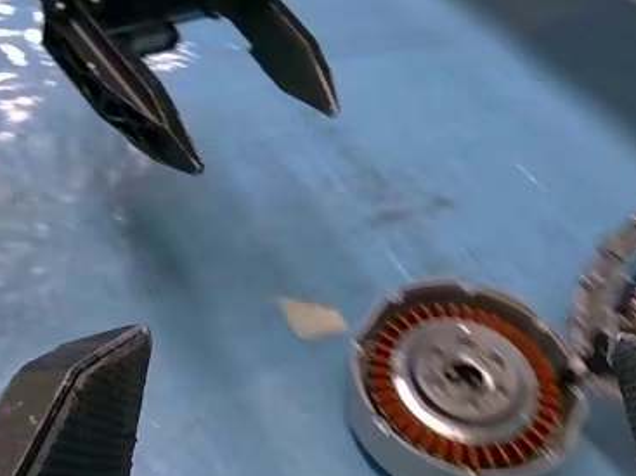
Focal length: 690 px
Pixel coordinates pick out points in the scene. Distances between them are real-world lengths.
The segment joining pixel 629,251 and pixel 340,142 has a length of 8.0 inches.
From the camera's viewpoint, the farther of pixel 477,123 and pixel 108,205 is pixel 477,123.
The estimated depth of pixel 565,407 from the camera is 10.2 inches.
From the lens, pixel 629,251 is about 9.7 inches away.
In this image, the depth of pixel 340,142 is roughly 16.3 inches.
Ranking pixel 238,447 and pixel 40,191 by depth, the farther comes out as pixel 40,191.
